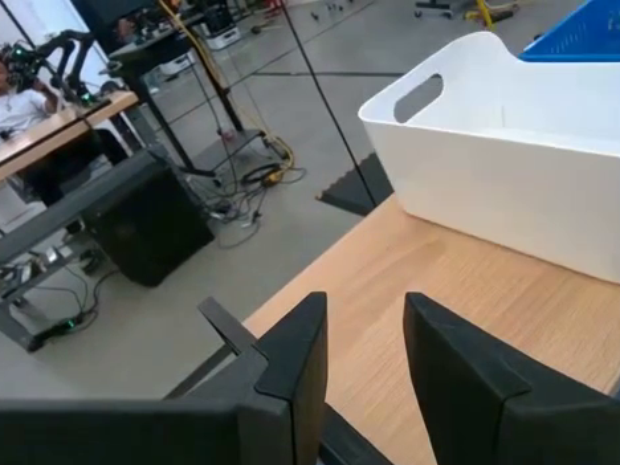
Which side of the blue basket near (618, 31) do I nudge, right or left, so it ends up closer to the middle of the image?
right

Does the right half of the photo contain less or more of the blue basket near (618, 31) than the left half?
more

